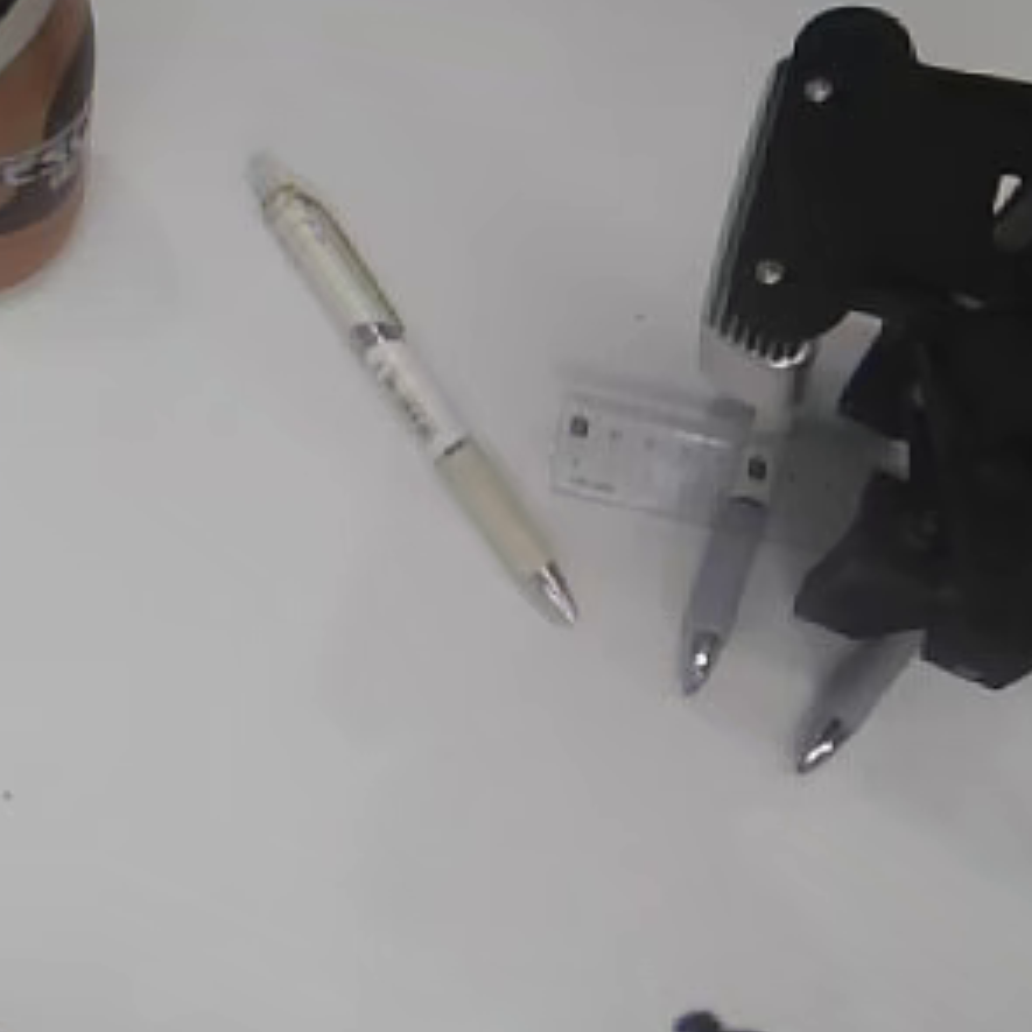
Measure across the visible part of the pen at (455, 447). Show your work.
Actual size ~ 15.1 cm
Edges: (258, 159), (574, 621)
Size in pixels = sqrt((574 - 258)**2 + (621 - 159)**2) = 560 px
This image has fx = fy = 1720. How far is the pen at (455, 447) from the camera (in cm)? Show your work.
Depth = focal length * actual size / size in pixels = 1720 * 15.1 / 560 = 46.4 cm
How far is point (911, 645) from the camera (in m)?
0.460
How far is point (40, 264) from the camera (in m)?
0.434
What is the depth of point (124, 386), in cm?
44.4
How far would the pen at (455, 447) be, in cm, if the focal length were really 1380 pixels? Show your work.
Depth = focal length * actual size / size in pixels = 1380 * 15.1 / 560 = 37.2 cm
